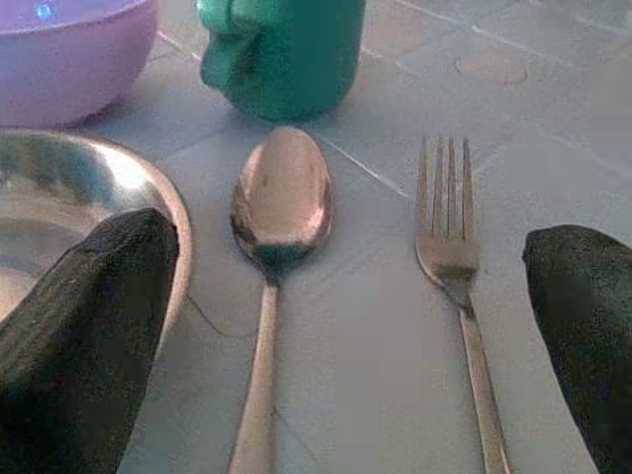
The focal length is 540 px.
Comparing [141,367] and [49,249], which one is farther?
[49,249]

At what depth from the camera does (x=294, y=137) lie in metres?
0.22

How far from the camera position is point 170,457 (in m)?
0.14

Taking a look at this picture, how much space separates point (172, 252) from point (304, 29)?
169 millimetres

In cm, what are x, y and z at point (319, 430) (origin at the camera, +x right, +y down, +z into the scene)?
(0.1, 5.3, 15.1)

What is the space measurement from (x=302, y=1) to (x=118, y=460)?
0.20 meters

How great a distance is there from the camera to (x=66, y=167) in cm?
19.8

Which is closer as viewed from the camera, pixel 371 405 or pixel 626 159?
pixel 371 405

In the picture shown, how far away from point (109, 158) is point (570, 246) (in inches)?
6.23

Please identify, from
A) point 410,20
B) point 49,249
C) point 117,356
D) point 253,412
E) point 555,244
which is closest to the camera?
point 117,356

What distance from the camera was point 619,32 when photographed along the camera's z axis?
0.43 metres

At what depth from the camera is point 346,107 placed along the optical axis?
0.30 meters

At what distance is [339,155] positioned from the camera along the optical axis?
262 mm

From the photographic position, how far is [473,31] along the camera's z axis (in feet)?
1.36

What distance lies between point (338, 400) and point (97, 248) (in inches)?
3.90

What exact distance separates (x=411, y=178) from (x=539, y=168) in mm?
66

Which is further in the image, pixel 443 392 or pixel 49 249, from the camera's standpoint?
pixel 49 249

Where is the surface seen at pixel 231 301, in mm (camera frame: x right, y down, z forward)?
(-29, 22, 184)

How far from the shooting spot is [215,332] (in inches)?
6.79

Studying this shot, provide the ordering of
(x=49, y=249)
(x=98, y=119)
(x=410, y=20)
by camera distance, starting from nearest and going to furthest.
(x=49, y=249)
(x=98, y=119)
(x=410, y=20)

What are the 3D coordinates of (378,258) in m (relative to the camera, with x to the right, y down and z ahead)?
(0.024, 0.008, 0.206)

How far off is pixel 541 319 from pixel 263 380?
0.285 feet

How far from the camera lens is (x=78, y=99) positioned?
9.37 inches
